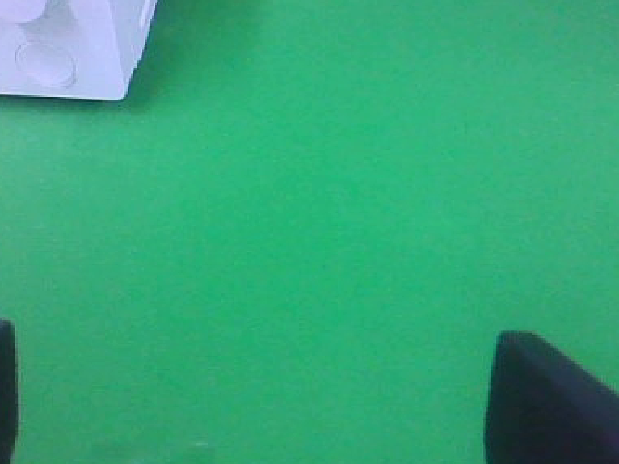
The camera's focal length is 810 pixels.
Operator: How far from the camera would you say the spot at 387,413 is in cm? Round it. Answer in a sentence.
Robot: Seen from the camera, the spot at 387,413 lies at a depth of 39 centimeters.
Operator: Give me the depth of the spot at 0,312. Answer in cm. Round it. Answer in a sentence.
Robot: The image puts the spot at 0,312 at a depth of 41 centimeters.
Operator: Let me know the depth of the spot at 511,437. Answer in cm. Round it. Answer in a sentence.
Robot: The range from the camera to the spot at 511,437 is 12 centimeters.
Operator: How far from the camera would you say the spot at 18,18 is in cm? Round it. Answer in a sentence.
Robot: From the look of it, the spot at 18,18 is 42 centimeters from the camera.
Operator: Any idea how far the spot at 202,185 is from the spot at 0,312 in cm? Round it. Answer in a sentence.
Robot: The direct distance between the spot at 202,185 and the spot at 0,312 works out to 13 centimeters.
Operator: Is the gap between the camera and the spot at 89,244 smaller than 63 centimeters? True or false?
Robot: true
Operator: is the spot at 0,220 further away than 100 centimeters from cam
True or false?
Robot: false
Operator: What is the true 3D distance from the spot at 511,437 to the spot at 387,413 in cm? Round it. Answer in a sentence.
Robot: The direct distance between the spot at 511,437 and the spot at 387,413 works out to 28 centimeters.
